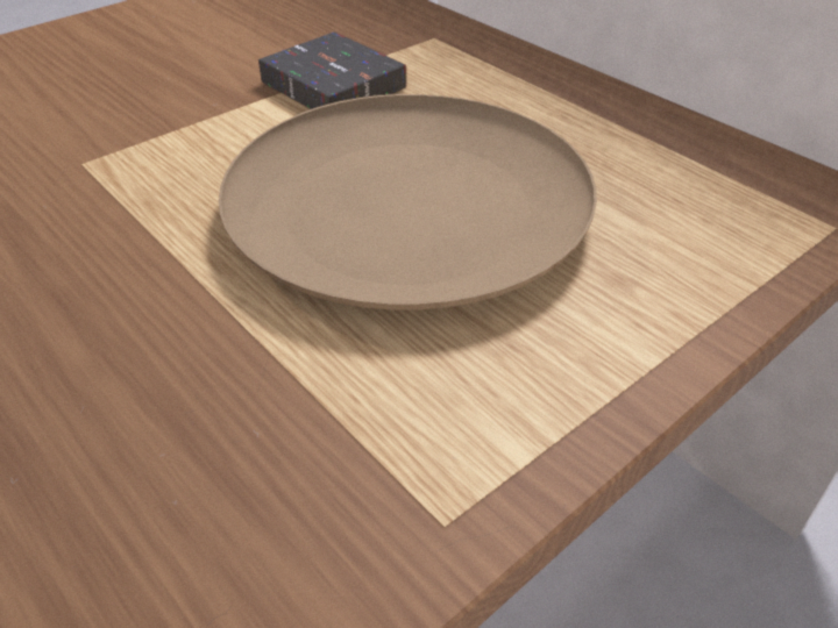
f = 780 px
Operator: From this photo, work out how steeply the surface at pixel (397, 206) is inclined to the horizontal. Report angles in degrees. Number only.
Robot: 0
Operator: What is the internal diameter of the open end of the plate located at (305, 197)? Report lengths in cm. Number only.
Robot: 25.4
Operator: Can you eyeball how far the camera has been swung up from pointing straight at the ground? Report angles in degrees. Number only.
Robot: 48
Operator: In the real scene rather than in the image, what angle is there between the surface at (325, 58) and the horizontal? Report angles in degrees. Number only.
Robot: 0
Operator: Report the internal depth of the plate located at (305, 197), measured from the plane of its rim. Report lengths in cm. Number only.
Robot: 2.2
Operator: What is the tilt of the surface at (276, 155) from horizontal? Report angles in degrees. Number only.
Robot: 25
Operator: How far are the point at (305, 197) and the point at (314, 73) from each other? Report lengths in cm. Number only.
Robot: 15.9
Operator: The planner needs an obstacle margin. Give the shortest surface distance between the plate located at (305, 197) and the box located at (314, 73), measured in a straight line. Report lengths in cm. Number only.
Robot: 1.6
